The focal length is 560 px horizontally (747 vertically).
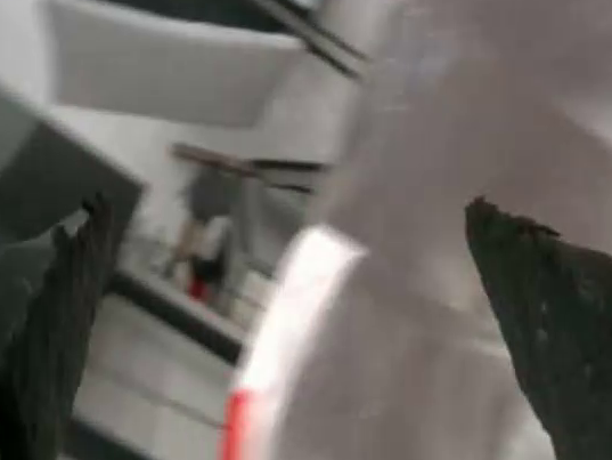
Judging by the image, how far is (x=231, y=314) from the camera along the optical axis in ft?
5.938

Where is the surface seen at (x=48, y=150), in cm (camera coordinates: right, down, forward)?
(-62.7, -14.5, 128.8)

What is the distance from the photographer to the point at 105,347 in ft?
3.980

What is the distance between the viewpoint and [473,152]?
284 millimetres

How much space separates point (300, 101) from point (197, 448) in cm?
193.9

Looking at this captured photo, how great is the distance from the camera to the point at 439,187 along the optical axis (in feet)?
0.939

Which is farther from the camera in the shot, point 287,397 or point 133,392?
point 133,392

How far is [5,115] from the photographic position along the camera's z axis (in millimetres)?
1273

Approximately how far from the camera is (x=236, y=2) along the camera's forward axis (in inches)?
62.17

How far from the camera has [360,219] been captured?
0.282 metres

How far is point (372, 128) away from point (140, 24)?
1278 mm

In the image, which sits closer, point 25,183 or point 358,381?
point 358,381

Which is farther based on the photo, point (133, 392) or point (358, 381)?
point (133, 392)

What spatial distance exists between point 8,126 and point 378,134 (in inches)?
48.90

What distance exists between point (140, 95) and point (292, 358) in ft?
5.048

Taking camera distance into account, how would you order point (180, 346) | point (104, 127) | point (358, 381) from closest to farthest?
1. point (358, 381)
2. point (180, 346)
3. point (104, 127)

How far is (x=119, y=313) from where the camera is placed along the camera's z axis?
4.435ft

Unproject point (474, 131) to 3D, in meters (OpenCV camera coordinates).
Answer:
(0.080, -0.035, 0.279)

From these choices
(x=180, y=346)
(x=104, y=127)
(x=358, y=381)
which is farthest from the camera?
(x=104, y=127)

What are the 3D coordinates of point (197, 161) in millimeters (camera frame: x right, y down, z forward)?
(-557, -259, 2787)

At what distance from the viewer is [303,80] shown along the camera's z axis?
9.334 feet

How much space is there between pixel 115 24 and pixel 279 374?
128.2cm
